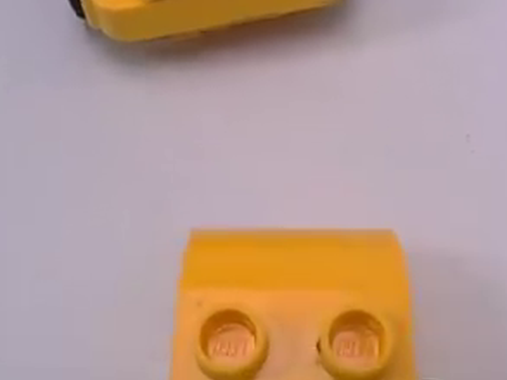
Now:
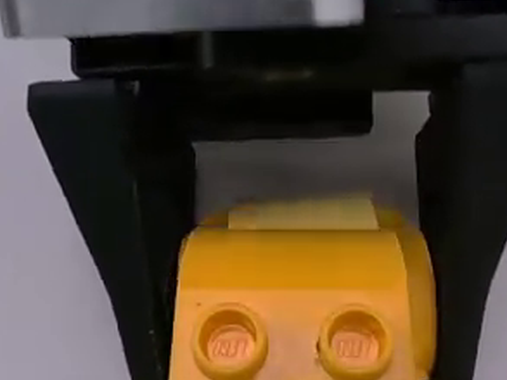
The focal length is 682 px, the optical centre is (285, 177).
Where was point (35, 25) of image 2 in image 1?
moved
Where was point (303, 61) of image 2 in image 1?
moved
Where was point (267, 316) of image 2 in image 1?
moved
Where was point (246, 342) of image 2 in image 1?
moved
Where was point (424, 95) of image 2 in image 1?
out of view
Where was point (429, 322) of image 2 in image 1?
moved
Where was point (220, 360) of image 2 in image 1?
moved
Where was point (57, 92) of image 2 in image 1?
moved
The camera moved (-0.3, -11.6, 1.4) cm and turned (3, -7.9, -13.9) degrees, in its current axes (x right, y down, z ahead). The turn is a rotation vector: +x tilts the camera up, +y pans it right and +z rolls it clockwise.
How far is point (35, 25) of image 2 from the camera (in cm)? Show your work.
Match in image 1: it moved, so can't triangulate
Depth by eye ≈ 8.8 cm
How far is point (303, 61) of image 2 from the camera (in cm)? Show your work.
Match in image 1: it moved, so can't triangulate
Depth by eye ≈ 12.8 cm
